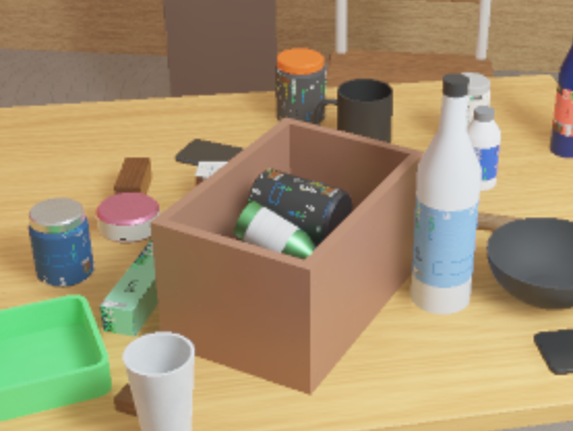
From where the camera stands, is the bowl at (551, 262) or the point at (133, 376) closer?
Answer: The point at (133, 376).
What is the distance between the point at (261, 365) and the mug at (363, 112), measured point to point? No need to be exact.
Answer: Approx. 2 ft.
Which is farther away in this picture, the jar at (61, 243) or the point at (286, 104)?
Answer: The point at (286, 104).
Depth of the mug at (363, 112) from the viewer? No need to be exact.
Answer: Approx. 5 ft.
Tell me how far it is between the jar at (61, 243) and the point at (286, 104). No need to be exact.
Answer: Approx. 2 ft.
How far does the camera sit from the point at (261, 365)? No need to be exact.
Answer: Approx. 4 ft.
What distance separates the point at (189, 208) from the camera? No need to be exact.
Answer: Approx. 4 ft.
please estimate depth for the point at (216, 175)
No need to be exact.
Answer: Approx. 4 ft.
